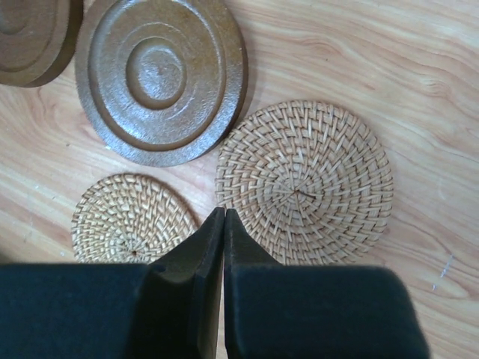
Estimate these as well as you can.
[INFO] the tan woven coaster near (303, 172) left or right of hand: Right.
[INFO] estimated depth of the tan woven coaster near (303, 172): 0.160 metres.
